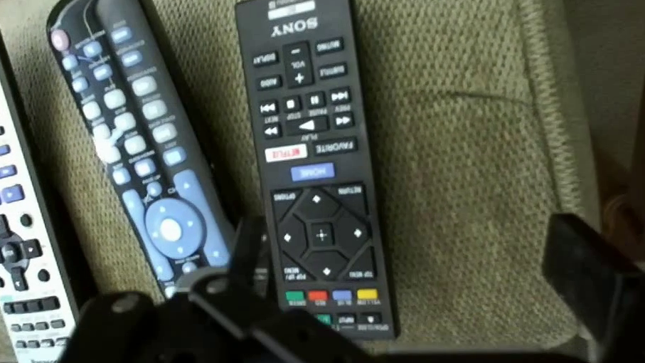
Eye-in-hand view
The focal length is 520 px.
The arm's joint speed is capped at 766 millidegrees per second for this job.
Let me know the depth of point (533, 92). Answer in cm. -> 18.5 centimeters
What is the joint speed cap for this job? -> The joint speed cap is 766 millidegrees per second.
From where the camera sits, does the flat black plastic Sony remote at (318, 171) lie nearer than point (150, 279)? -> yes
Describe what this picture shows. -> Three remote controls lie side by side on a woven fabric surface, with dark gripper parts visible along the bottom and right edges.
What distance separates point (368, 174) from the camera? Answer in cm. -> 17.2 centimeters
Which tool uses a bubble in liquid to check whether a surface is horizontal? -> A spirit level
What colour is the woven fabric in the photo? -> Tan or beige
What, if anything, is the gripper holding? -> The gripper does not appear to be holding anything.
